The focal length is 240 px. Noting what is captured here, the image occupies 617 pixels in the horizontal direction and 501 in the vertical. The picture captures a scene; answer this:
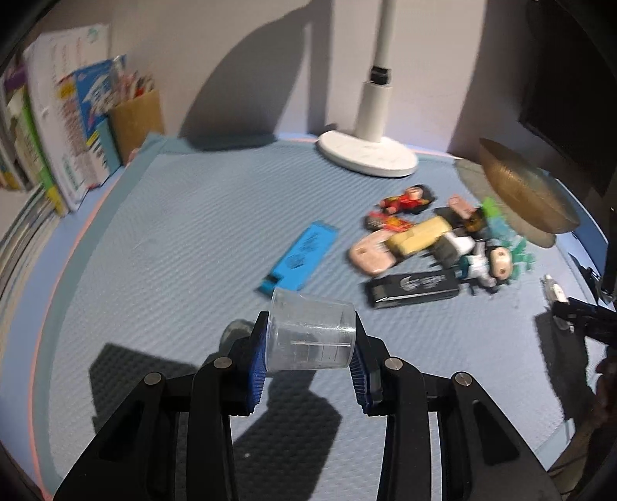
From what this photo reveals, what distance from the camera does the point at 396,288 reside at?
167 millimetres

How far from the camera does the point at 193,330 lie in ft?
0.467

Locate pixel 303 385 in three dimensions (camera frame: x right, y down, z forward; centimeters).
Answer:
(-0.3, 8.1, 12.6)

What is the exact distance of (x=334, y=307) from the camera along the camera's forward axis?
0.107 meters

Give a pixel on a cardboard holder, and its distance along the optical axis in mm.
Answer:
(138, 124), 268 mm

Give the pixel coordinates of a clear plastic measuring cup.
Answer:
(309,339)

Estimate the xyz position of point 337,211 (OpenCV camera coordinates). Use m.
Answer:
(0.030, -0.041, 0.241)

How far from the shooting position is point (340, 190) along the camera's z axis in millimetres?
268

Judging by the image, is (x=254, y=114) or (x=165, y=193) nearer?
(x=165, y=193)

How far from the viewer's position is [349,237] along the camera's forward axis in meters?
0.217

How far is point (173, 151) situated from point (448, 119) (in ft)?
1.746

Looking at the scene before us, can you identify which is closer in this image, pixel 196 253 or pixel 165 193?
pixel 196 253

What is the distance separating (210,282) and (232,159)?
0.660 feet

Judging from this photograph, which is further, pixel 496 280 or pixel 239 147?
pixel 239 147

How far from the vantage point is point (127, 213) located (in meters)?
0.215

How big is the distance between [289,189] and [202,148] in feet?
0.598

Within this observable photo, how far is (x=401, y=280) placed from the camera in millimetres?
173

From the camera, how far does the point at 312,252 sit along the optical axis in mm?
185

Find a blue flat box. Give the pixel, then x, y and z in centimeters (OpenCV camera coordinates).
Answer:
[299,254], at (-0.7, 0.3, 18.2)

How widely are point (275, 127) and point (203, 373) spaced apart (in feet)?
1.400
